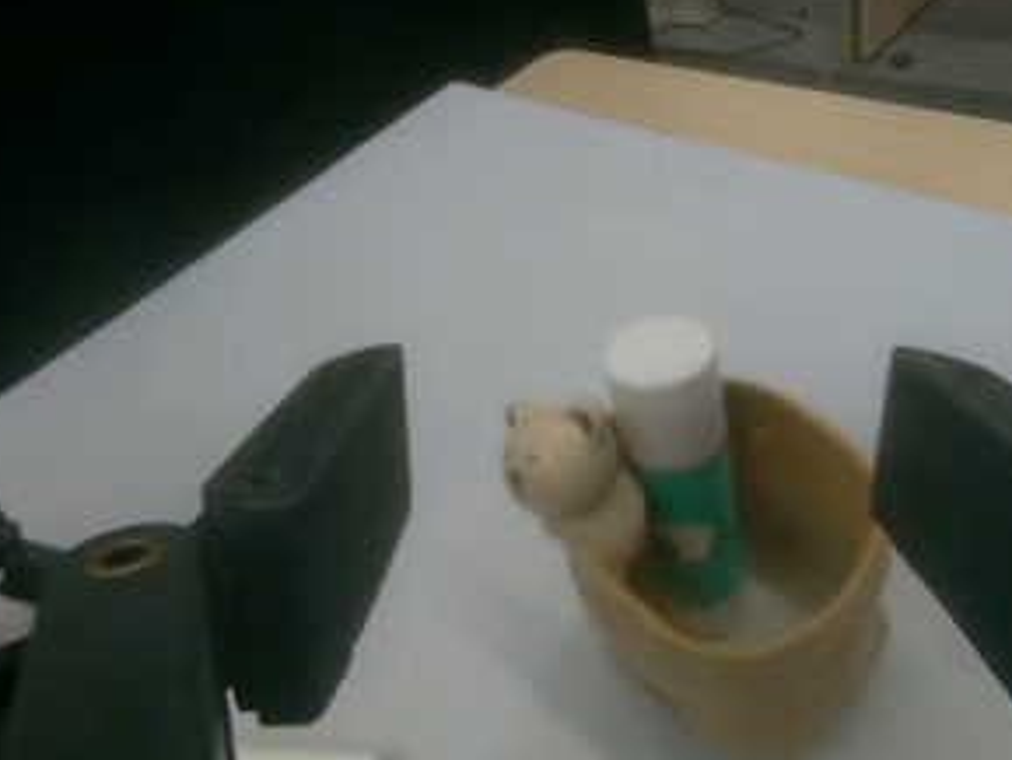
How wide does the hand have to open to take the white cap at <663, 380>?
~24 mm
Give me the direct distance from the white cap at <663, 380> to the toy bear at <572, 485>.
~30 mm
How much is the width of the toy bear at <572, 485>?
~30 mm
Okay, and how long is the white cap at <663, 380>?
~33 mm
